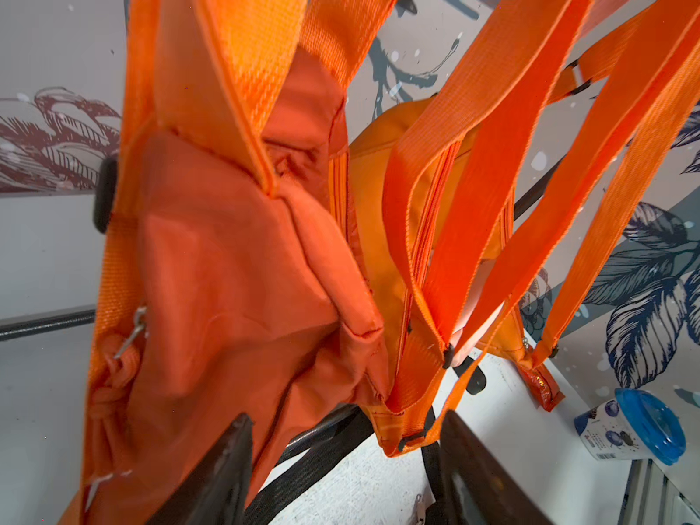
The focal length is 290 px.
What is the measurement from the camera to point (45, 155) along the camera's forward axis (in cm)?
36.0

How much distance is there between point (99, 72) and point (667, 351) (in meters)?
0.93

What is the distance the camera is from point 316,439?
32.3cm

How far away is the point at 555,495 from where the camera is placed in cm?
43.3

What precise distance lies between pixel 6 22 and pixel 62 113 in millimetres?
86

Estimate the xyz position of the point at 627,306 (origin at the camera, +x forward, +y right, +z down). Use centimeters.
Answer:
(54.9, 50.5, 7.6)

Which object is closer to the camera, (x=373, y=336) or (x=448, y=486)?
(x=448, y=486)

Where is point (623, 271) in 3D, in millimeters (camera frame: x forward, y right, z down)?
(542, 494, 16)

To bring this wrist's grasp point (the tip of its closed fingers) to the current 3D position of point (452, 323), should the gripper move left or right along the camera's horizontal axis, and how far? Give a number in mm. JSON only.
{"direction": "right", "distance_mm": 73}

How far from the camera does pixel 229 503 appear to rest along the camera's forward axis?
77mm

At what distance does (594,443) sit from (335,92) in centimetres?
65.7

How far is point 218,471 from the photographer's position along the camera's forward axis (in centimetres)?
7.0

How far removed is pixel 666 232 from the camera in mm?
488

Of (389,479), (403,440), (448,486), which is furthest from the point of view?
(389,479)

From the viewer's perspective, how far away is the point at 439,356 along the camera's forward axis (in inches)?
9.08

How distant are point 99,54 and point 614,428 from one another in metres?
0.86

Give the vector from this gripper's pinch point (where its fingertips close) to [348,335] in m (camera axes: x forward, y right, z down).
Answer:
(0.034, 0.001, -0.019)

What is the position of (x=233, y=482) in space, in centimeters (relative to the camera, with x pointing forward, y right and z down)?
(7.9, -3.1, 5.5)

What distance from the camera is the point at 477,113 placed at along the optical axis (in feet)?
0.40

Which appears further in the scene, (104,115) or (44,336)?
(104,115)

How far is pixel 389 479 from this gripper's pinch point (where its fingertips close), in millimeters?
309

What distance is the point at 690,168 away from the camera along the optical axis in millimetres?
454

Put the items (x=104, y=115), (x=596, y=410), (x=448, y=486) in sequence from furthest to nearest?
(x=596, y=410) > (x=104, y=115) > (x=448, y=486)

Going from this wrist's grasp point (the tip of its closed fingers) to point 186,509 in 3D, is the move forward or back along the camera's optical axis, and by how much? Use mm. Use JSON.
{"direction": "back", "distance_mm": 36}

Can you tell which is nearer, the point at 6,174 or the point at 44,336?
the point at 44,336

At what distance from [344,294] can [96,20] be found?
0.41 metres

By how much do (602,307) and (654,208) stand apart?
18.6 centimetres
